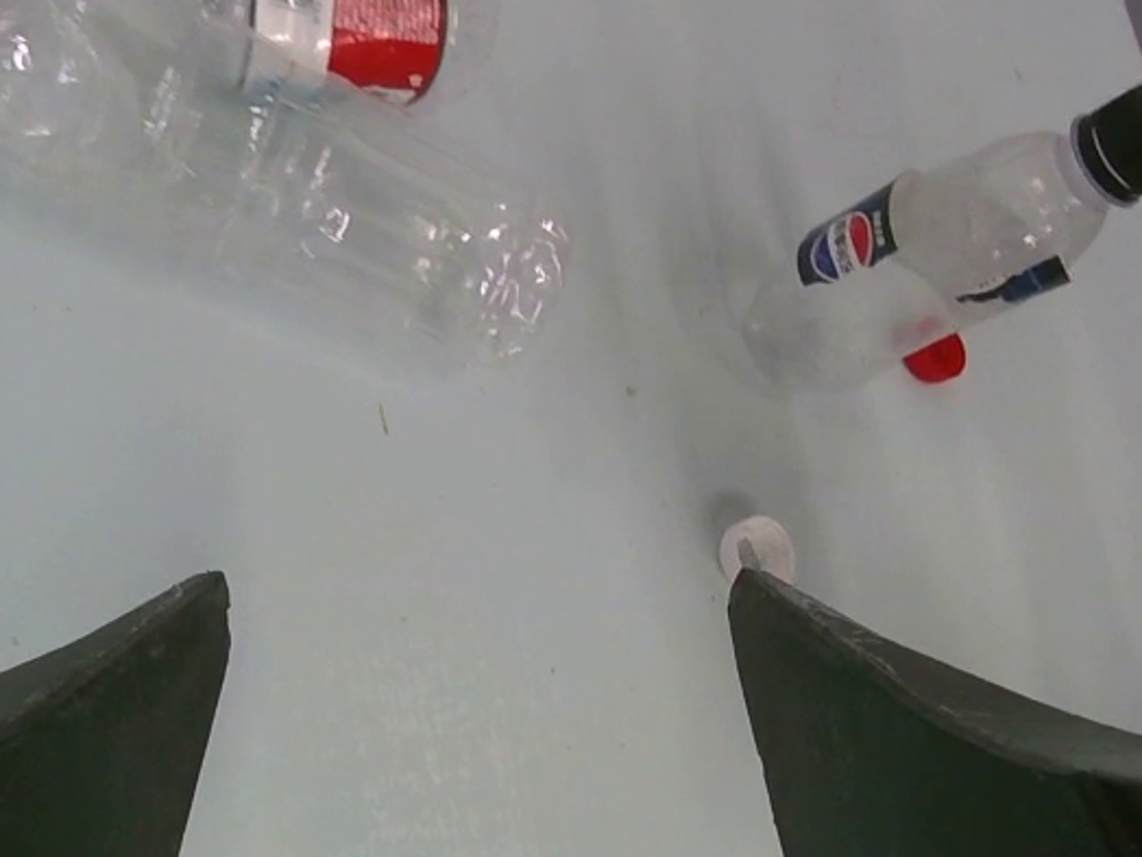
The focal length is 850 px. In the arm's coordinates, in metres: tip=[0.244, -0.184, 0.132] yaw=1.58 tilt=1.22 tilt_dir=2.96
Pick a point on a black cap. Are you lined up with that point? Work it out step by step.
Black cap: at (1127, 140)
Where the gripper would land if it went straight down: (303, 663)
Gap right in the image ≈ 0.197 m
Gap up in the image ≈ 0.143 m
Image right, in the arm's axes = (cos(yaw), sin(yaw)) = (cos(1.58), sin(1.58)) = (-0.009, 1.000)
Image up, in the arm's axes = (-sin(yaw), cos(yaw)) = (-1.000, -0.009)
Move = gap right * image right + gap up * image up = 0.197 * (-0.009, 1.000) + 0.143 * (-1.000, -0.009) = (-0.145, 0.196) m
New position = tip + move = (0.244, -0.184) + (-0.145, 0.196) = (0.099, 0.012) m
Length of the move = sqrt((-0.145)^2 + 0.196^2) = 0.244 m
Lined up (within 0.02 m)? 0.244 >= 0.02, so no
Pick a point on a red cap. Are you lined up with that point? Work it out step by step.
Red cap: at (944, 365)
Where the gripper would land if it went straight down: (303, 663)
Gap right in the image ≈ 0.302 m
Gap up in the image ≈ 0.151 m
Image right, in the arm's axes = (cos(yaw), sin(yaw)) = (cos(1.58), sin(1.58)) = (-0.009, 1.000)
Image up, in the arm's axes = (-sin(yaw), cos(yaw)) = (-1.000, -0.009)
Move = gap right * image right + gap up * image up = 0.302 * (-0.009, 1.000) + 0.151 * (-1.000, -0.009) = (-0.154, 0.301) m
New position = tip + move = (0.244, -0.184) + (-0.154, 0.301) = (0.090, 0.117) m
Length of the move = sqrt((-0.154)^2 + 0.301^2) = 0.338 m
Lined up (within 0.02 m)? 0.338 >= 0.02, so no
